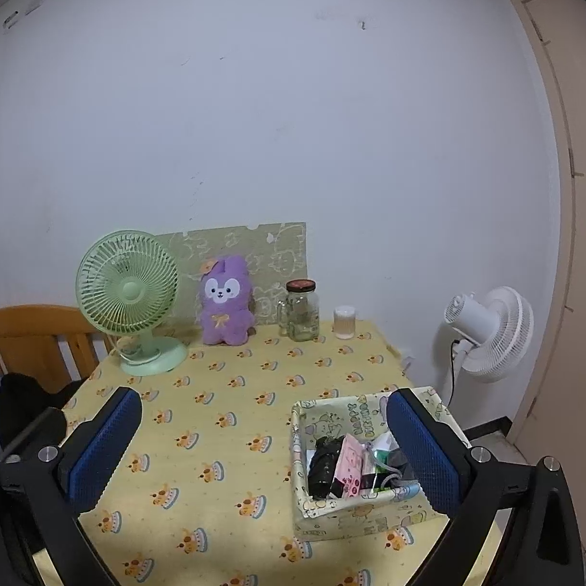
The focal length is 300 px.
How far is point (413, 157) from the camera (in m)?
0.672
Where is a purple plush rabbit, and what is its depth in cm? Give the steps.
Pixel: (226, 288)
Opposite edges: (221, 258), (230, 345)
Size in pixels = √((230 - 221)² + (345 - 258)²) = 87 px
Actual size ≈ 22.1 cm
Depth = focal length × actual size / size in pixels = 300 × 22.1 / 87 = 76.2 cm
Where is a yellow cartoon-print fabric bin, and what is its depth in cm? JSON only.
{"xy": [341, 518], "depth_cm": 21.6}
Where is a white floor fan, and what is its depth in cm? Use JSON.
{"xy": [493, 325], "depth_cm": 62.5}
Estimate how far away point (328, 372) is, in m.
0.579
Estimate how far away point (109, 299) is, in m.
0.503
